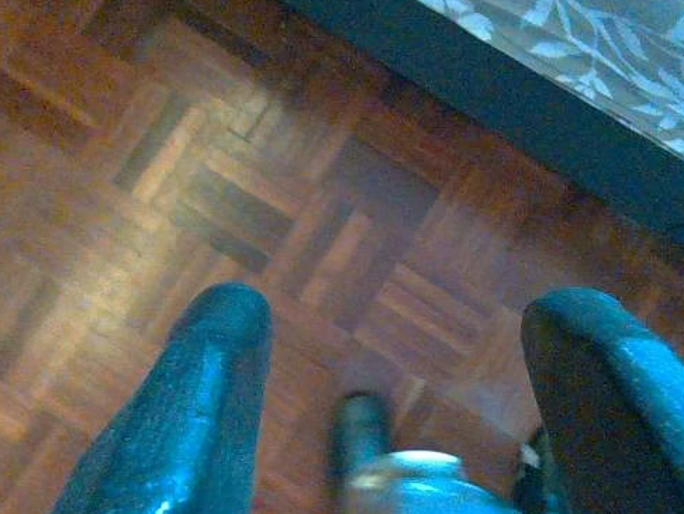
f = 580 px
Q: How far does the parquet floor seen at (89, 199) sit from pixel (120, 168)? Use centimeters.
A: From pixel (120, 168) to the parquet floor seen at (89, 199) it is 5.3 cm.
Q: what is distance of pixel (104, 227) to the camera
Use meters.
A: The camera sees pixel (104, 227) at a depth of 0.695 m.
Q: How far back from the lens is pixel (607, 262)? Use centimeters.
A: The depth of pixel (607, 262) is 68.7 cm.
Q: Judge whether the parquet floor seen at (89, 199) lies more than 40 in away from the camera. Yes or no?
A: No
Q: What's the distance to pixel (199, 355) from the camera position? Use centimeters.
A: Pixel (199, 355) sits 7.1 cm from the camera.
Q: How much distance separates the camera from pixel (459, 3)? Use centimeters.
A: From the lens, pixel (459, 3) is about 47.0 cm away.
